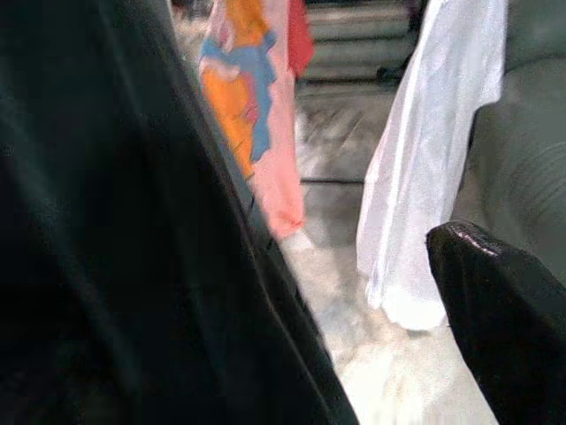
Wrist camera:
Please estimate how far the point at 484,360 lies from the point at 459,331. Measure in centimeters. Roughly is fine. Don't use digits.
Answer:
one centimetre
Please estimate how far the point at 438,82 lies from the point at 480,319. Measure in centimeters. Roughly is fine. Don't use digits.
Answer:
fifty-two centimetres
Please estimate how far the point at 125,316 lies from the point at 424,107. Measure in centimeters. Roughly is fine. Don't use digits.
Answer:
fifty-two centimetres
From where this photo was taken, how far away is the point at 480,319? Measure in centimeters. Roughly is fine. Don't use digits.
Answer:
eight centimetres
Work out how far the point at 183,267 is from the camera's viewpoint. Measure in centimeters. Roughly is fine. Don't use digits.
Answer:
seven centimetres
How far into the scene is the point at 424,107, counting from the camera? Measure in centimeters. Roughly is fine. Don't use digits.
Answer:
fifty-one centimetres
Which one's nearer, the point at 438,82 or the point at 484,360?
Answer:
the point at 484,360
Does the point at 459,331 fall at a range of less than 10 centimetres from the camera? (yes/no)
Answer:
yes
